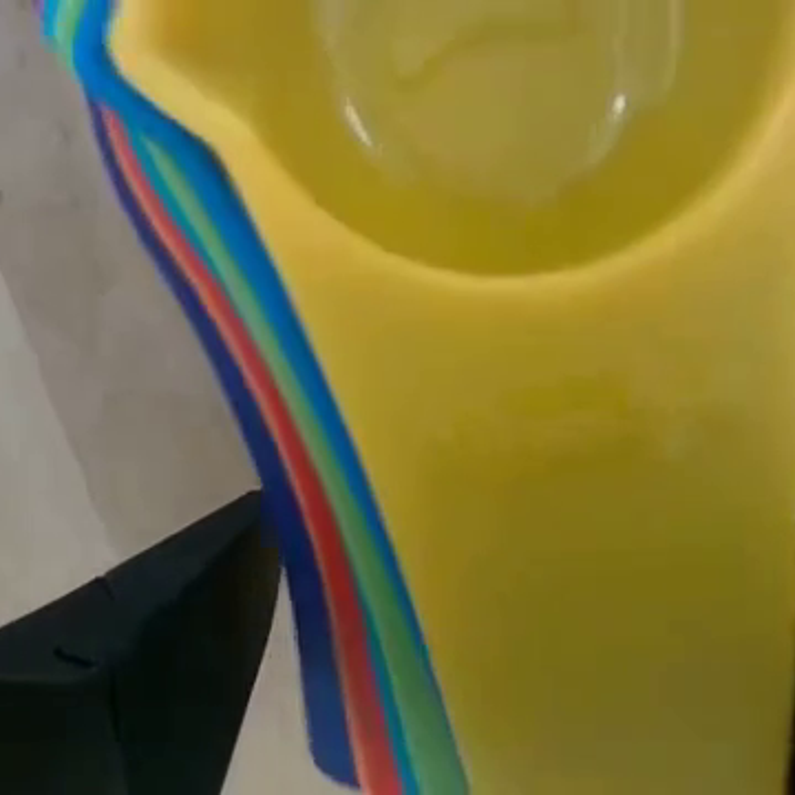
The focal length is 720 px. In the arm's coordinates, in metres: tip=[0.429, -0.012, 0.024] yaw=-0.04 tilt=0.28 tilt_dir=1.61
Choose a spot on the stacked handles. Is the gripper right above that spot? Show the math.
Stacked handles: at (553, 550)
Spot straight below the gripper: (491, 527)
Gap right in the image: about 0.004 m
Gap up in the image: about 0.007 m (measured parallel to the ground, though from here the point appears below the landing spot)
Image right, in the arm's axes = (cos(yaw), sin(yaw)) = (cos(-0.04), sin(-0.04)) = (0.999, -0.040)
Image up, in the arm's axes = (-sin(yaw), cos(yaw)) = (0.040, 0.999)
Move = gap right * image right + gap up * image up = 0.004 * (0.999, -0.040) + 0.007 * (0.040, 0.999) = (0.004, 0.007) m
New position = tip + move = (0.429, -0.012) + (0.004, 0.007) = (0.433, -0.005) m
Distance to move = sqrt(0.004^2 + 0.007^2) = 0.008 m
Lined up (within 0.02 m)? 0.008 < 0.02, so yes
